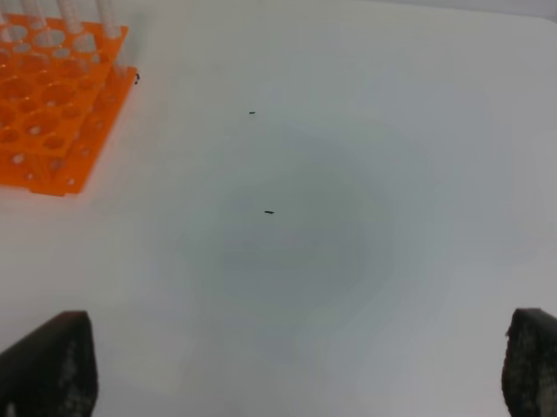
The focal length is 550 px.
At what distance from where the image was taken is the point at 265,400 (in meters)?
0.361

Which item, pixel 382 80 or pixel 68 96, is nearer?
pixel 68 96

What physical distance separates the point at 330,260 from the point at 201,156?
0.513 feet

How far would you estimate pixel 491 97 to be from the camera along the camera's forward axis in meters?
0.557

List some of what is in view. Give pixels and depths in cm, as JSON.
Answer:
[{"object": "rack", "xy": [48, 110], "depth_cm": 45.5}]

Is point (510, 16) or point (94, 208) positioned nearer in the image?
point (94, 208)

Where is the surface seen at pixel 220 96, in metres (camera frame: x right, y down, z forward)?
(-0.057, -0.112, 0.549)

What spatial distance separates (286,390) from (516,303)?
0.185 metres

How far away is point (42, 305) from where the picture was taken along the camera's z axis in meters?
0.402

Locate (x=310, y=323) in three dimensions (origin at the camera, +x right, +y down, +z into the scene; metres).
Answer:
(0.023, 0.083, 0.396)

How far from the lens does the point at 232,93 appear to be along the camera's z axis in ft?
1.814

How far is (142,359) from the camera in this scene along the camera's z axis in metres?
0.377

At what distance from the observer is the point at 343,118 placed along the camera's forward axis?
0.533 m

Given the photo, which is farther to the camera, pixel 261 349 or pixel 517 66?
pixel 517 66

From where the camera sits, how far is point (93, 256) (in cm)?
42.8

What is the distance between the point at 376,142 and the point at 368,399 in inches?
9.56

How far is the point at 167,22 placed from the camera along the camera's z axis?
624 mm

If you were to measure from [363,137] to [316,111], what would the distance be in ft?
0.179
